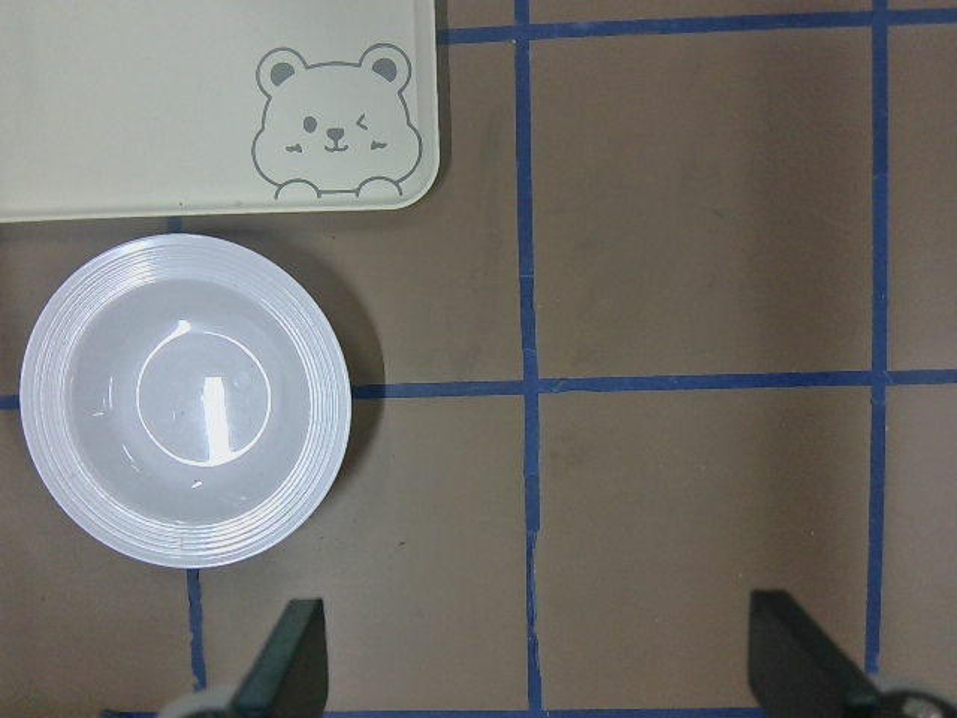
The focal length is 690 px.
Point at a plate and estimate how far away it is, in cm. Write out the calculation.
Position in the image: (187, 410)
Opposite edges: (186, 235), (186, 566)
Apparent size = 566 - 235 = 331 px
Real size ≈ 22.1 cm
Distance from the camera = focal length * real size / apparent size = 690 * 22.1 / 331 = 46.1 cm
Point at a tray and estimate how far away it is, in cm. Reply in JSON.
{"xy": [165, 108], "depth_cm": 47.0}
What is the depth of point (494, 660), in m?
0.496
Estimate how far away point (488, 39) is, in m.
0.462
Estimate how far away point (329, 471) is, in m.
0.463
